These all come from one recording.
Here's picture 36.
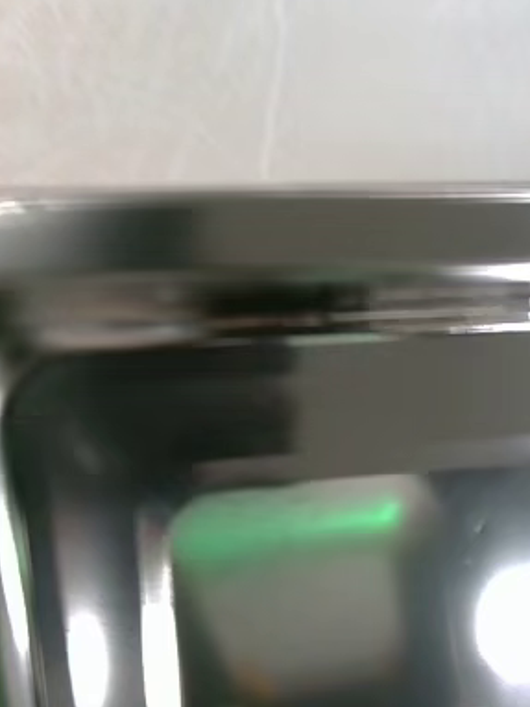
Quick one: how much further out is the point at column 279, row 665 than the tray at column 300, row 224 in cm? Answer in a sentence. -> Along the optical axis, the point at column 279, row 665 is offset behind the tray at column 300, row 224 by 5.1cm.
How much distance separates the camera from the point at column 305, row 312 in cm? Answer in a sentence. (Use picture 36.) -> The camera sees the point at column 305, row 312 at a depth of 13.8cm.
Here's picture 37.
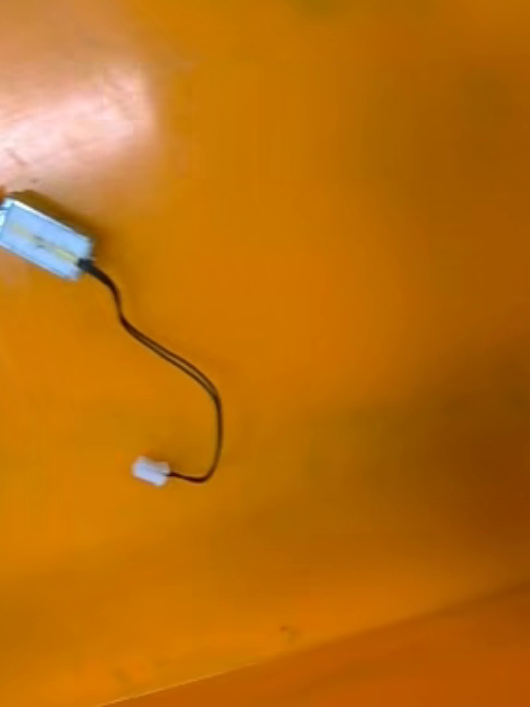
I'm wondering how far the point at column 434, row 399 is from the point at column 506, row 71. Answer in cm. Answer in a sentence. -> The straight-line distance between the point at column 506, row 71 and the point at column 434, row 399 is 8.0cm.
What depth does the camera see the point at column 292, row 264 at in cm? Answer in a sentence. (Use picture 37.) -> Seen from the camera, the point at column 292, row 264 lies at a depth of 17.8cm.
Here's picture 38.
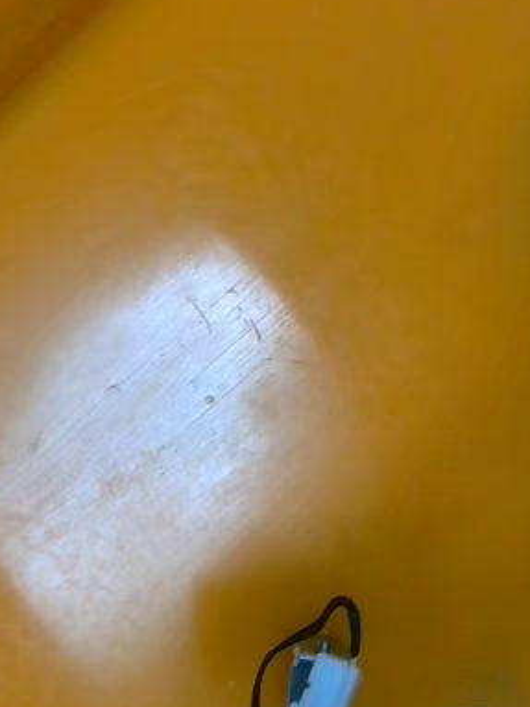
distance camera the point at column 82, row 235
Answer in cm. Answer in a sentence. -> Seen from the camera, the point at column 82, row 235 lies at a depth of 13.8cm.
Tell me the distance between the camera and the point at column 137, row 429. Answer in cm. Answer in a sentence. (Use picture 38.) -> Looking through the camera, the point at column 137, row 429 is about 13.7cm away.
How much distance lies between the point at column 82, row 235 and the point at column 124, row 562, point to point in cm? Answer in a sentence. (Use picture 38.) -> The distance from the point at column 82, row 235 to the point at column 124, row 562 is 6.3cm.
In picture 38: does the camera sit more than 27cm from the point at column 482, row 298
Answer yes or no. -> No.
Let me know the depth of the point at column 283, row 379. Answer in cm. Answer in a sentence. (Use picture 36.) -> The point at column 283, row 379 lies at roughly 14.2cm from the camera.
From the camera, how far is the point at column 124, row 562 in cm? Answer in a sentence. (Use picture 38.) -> The point at column 124, row 562 appears at a camera distance of 13.9cm.
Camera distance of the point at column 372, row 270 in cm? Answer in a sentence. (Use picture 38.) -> Measured from the camera, the point at column 372, row 270 is 12.9cm away.
